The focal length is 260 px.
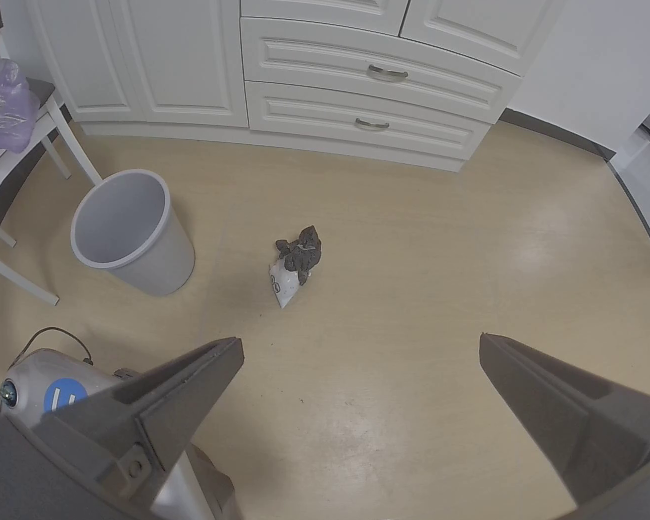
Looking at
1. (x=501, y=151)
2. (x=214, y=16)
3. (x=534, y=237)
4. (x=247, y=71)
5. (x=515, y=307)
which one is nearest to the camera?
(x=214, y=16)

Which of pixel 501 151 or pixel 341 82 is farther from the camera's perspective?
pixel 501 151

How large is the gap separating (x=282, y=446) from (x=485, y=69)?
1060 millimetres

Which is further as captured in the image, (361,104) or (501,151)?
(501,151)

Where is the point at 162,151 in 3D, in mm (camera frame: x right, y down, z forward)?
(-607, -369, 813)

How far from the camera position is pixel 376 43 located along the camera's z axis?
48.6cm

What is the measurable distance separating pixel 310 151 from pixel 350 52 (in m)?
0.39

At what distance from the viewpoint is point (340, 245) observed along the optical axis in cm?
72.7

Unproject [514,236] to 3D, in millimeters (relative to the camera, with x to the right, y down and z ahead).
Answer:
(698, -63, 799)

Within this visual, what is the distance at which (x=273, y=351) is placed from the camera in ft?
1.95

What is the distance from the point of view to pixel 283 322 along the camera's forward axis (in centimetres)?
62.7

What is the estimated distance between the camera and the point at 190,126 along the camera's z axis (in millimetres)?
786

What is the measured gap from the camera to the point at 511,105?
106.1 centimetres

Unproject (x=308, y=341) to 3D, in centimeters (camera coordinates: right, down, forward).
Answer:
(-4.1, 19.4, 61.3)

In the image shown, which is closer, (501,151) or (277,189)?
(277,189)

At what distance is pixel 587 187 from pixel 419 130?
4.215ft

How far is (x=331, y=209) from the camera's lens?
774 millimetres

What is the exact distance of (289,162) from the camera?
84.2 cm

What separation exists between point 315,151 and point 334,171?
0.370ft

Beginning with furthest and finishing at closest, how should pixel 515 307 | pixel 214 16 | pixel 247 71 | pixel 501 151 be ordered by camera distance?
pixel 501 151 > pixel 515 307 > pixel 247 71 > pixel 214 16

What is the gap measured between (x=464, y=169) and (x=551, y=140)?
3.298 feet

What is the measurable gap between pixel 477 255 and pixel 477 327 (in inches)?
9.53

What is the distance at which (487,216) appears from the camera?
82.8 cm
